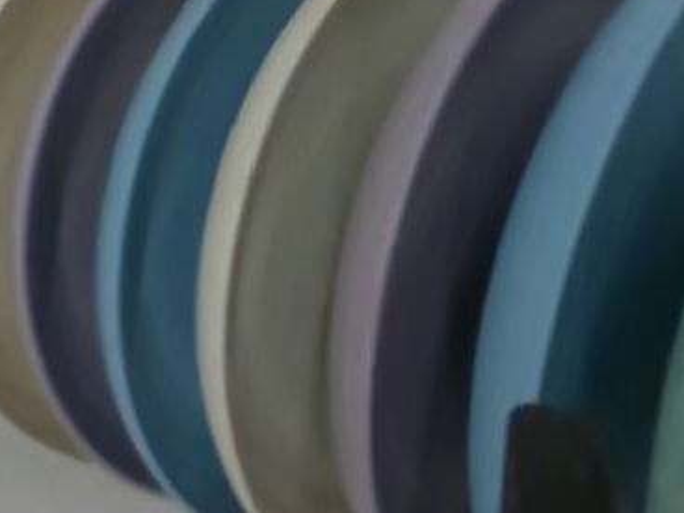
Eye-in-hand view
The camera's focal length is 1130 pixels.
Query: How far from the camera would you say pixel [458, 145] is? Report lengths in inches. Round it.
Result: 9 inches
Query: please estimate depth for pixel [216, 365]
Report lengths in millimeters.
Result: 255 millimeters
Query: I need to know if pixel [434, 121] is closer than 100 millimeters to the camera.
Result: nope
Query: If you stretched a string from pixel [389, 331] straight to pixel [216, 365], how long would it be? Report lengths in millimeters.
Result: 45 millimeters
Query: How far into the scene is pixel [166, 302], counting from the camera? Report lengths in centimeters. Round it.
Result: 28 centimeters
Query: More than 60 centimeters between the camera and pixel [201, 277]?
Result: nope
